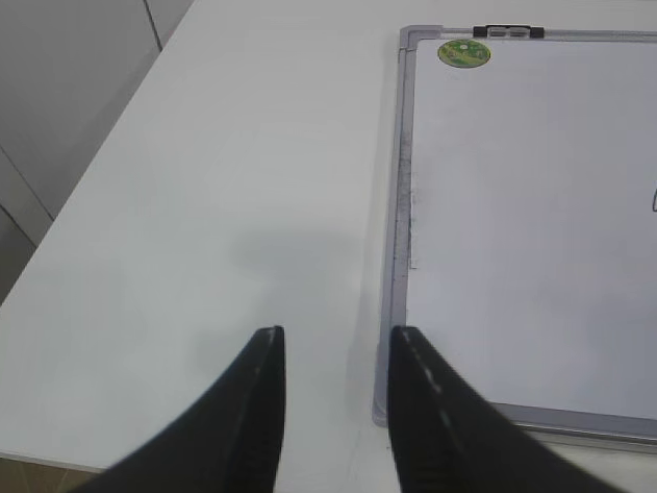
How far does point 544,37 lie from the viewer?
56.4 centimetres

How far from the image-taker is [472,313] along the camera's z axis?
14.11 inches

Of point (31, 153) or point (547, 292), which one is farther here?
point (31, 153)

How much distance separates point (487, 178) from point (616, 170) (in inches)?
4.22

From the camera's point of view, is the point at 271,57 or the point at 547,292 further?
the point at 271,57

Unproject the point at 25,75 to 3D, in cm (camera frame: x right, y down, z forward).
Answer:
(-34.5, -19.5, 58.1)

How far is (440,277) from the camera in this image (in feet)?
1.240

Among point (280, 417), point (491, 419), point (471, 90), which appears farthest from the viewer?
point (471, 90)

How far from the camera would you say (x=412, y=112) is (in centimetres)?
49.8

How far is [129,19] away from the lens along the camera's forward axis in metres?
0.707

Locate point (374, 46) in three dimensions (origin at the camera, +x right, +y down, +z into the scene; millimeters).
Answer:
(53, -230, 585)

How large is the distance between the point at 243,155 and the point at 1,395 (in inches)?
10.48

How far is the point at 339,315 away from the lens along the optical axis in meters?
0.369

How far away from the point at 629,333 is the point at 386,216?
189 millimetres

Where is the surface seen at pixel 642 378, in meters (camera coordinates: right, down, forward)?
(0.195, 0.082, 0.324)

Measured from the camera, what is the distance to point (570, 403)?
0.317m

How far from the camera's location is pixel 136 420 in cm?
33.0

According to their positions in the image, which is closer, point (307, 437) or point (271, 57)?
point (307, 437)

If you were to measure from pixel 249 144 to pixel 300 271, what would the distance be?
0.161 m

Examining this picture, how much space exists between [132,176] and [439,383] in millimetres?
438

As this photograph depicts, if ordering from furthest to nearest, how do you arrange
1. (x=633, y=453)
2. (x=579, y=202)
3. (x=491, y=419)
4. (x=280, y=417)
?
(x=579, y=202), (x=633, y=453), (x=280, y=417), (x=491, y=419)

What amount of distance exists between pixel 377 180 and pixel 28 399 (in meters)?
0.307

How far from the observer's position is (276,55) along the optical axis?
1.918 feet
